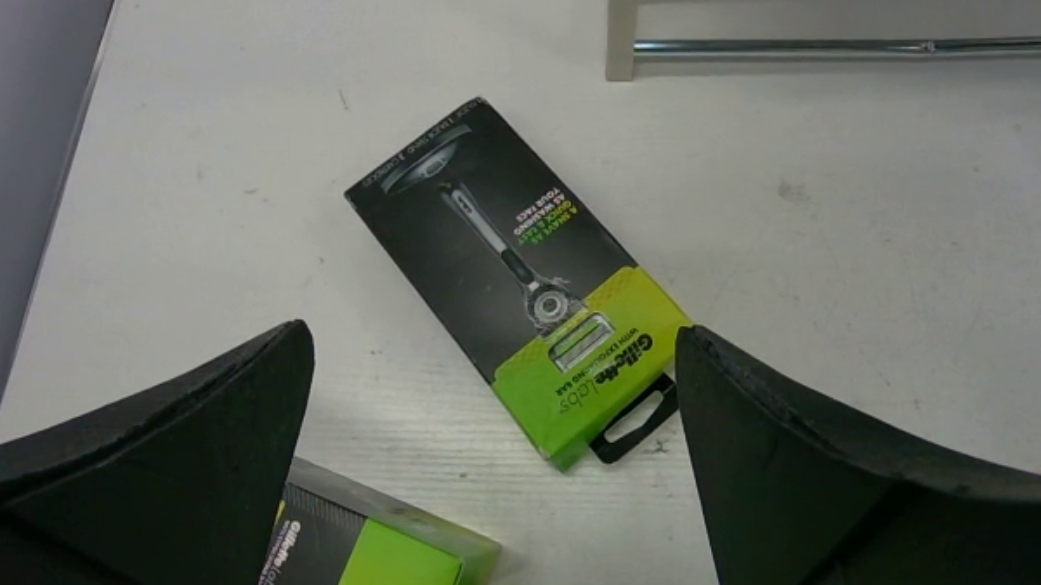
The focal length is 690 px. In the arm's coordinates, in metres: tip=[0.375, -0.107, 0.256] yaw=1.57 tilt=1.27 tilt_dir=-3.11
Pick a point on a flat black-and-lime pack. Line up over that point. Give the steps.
Flat black-and-lime pack: pixel (514, 276)
Spot straight below the gripper: (550, 442)
Gap right in the picture ≈ -0.018 m
Gap up in the picture ≈ 0.082 m
Picture right, in the arm's axes = (cos(yaw), sin(yaw)) = (cos(1.57), sin(1.57)) = (0.001, 1.000)
Picture up, in the arm's axes = (-sin(yaw), cos(yaw)) = (-1.000, 0.001)
Move = gap right × picture right + gap up × picture up = -0.018 × (0.001, 1.000) + 0.082 × (-1.000, 0.001) = (-0.082, -0.018) m
Target = tip + move = (0.375, -0.107) + (-0.082, -0.018) = (0.293, -0.125) m
Distance to move = √((-0.082)² + (-0.018)²) = 0.084 m
Already lined up (within 0.02 m)? 0.084 ≥ 0.02, so no
